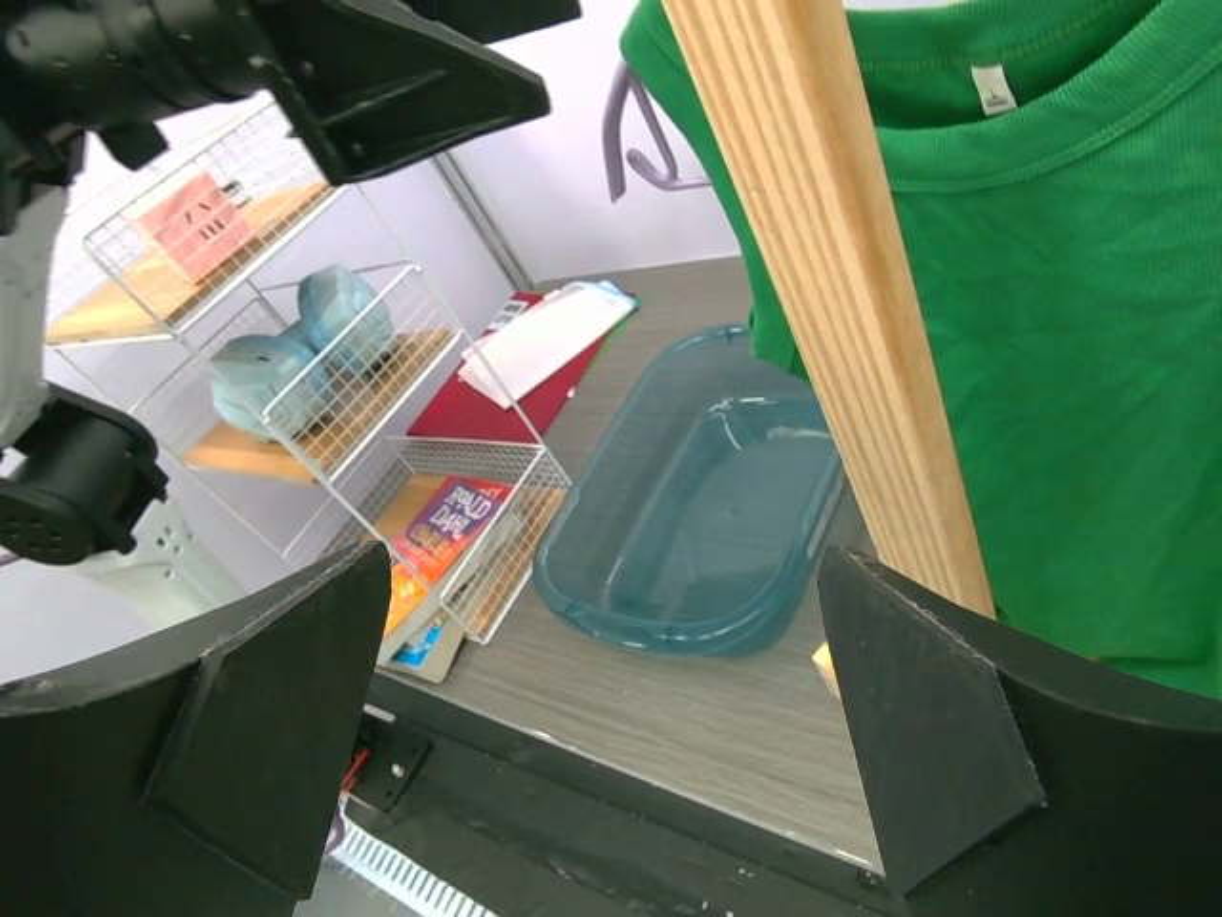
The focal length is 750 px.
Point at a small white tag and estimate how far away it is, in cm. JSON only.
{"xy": [999, 100], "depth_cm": 25.3}
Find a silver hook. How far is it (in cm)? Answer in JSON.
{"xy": [613, 153], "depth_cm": 38.2}
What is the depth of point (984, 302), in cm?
30.3
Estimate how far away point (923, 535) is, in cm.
29.4
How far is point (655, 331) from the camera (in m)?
1.011
